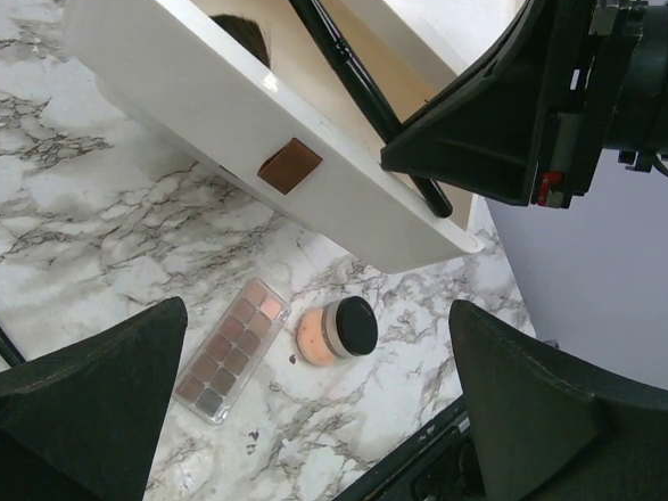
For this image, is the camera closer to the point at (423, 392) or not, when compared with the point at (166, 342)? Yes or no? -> No.
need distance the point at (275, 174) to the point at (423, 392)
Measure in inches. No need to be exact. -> About 15 inches.
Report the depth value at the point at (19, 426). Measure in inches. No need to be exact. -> About 3 inches.
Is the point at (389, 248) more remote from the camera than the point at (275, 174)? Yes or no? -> Yes.
